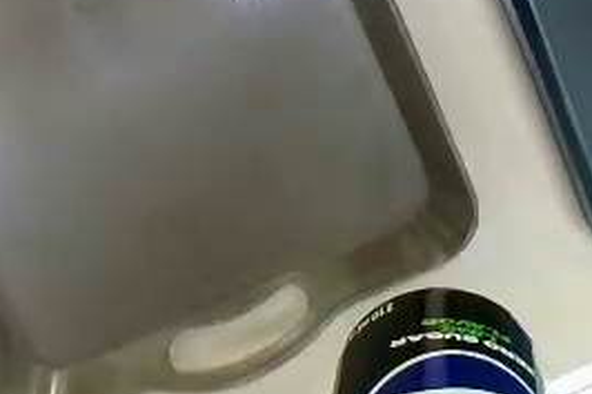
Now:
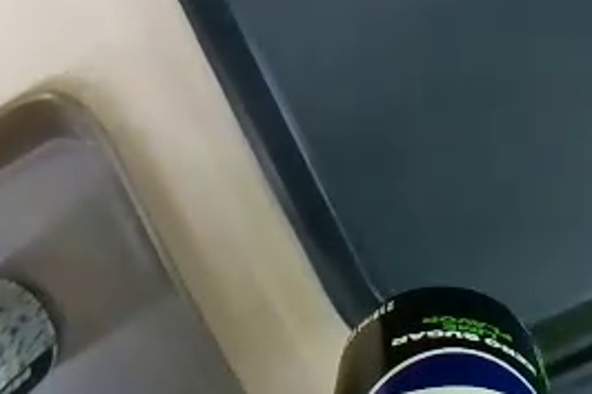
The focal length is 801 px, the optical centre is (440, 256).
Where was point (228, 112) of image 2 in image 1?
out of view
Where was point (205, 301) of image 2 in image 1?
out of view
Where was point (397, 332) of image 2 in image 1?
on the gripper
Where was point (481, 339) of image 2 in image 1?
on the gripper
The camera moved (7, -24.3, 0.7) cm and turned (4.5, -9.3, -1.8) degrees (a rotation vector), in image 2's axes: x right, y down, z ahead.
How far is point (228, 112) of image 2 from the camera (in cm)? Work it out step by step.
Same point in image 1: out of view, so can't triangulate
Estimated depth ≈ 30.5 cm
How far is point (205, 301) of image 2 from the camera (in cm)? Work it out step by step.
Same point in image 1: out of view, so can't triangulate
Estimated depth ≈ 33.0 cm
